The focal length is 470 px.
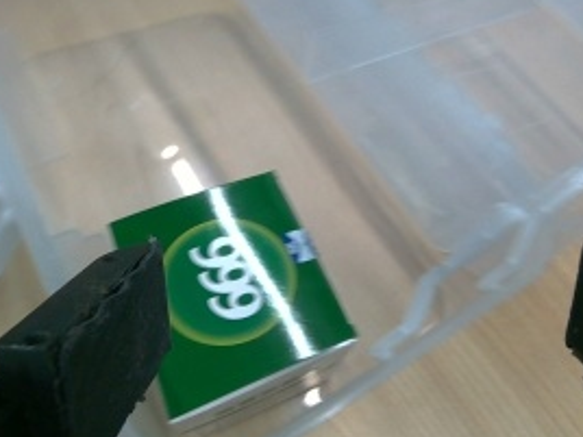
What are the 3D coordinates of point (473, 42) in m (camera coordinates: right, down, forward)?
(0.162, -0.157, 0.413)

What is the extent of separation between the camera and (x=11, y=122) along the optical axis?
31.5 cm

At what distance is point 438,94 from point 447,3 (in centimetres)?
12.7

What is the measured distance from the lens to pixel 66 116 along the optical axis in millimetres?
323

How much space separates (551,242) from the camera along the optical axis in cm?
30.6

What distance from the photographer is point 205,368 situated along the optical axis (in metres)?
0.19

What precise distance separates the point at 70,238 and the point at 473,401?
243 mm

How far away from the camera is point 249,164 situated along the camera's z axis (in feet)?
1.04

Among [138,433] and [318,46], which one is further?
[318,46]

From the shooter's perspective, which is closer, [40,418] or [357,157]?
[40,418]

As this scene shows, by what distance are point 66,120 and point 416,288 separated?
0.25m

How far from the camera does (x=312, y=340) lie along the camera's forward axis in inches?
7.71

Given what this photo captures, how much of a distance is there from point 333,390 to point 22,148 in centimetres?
23.8

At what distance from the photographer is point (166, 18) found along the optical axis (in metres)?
0.38

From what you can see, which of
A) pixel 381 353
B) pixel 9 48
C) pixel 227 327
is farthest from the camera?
pixel 9 48

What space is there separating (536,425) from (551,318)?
0.07 metres

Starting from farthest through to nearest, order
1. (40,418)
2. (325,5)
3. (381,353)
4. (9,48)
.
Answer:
(325,5) > (9,48) > (381,353) > (40,418)

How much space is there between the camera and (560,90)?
0.39 meters

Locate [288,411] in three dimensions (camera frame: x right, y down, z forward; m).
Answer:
(-0.001, 0.099, 0.239)

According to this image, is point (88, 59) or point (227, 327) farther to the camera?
point (88, 59)

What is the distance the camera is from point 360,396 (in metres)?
0.25

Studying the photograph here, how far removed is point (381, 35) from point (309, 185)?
173 millimetres

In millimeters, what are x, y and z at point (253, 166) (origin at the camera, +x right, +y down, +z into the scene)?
(-24, -34, 317)
